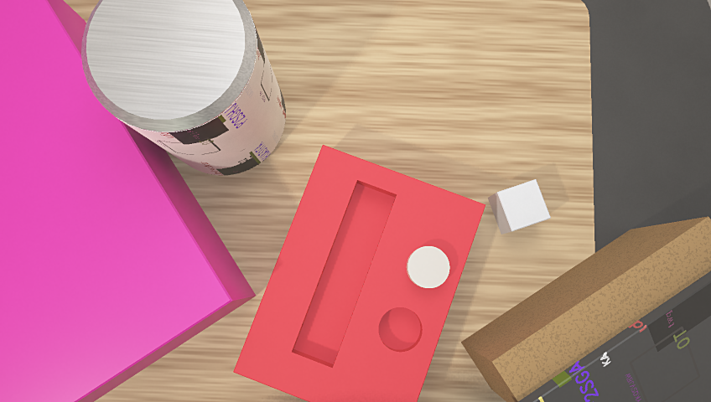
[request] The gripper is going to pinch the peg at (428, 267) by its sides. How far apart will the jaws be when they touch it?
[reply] Approximately 0.02 metres.
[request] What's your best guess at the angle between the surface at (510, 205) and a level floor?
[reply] Approximately 0 degrees.
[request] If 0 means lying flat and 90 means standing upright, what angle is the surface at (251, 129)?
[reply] Approximately 90 degrees.
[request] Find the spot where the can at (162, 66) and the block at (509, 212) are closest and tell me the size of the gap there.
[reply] Approximately 0.13 metres.
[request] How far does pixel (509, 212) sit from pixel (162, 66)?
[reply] Approximately 0.19 metres.
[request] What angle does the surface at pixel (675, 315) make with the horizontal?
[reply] Approximately 28 degrees.
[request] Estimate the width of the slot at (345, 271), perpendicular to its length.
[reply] Approximately 0.02 metres.
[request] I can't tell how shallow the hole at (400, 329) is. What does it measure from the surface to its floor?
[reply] Approximately 0.01 metres.
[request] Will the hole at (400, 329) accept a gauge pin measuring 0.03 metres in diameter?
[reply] No.
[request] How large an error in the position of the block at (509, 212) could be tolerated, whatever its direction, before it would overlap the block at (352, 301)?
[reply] Approximately 0.01 metres.
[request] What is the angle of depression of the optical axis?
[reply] Approximately 82 degrees.
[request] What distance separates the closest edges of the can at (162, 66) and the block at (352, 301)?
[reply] Approximately 0.03 metres.
